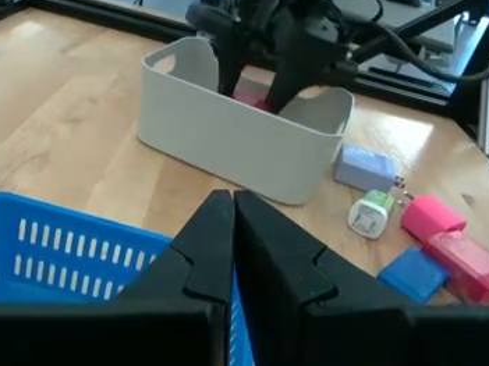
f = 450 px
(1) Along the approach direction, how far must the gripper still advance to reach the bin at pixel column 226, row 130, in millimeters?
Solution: Approximately 289 millimeters.
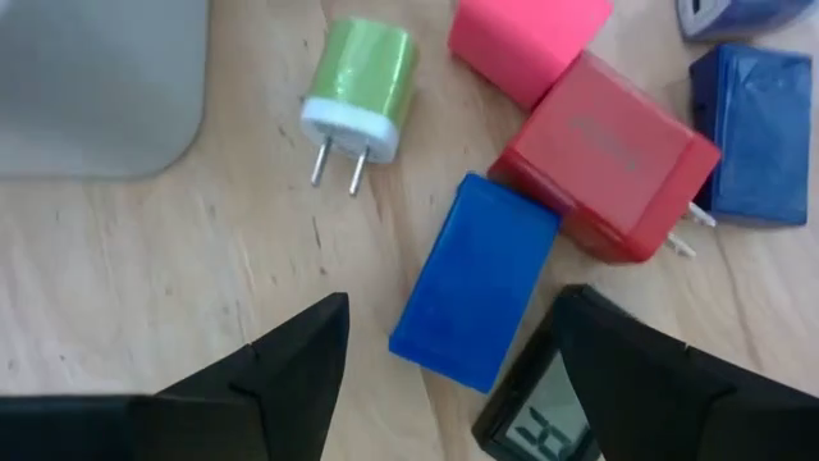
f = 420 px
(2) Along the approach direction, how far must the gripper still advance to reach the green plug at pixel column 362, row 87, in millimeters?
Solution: Approximately 31 millimeters.
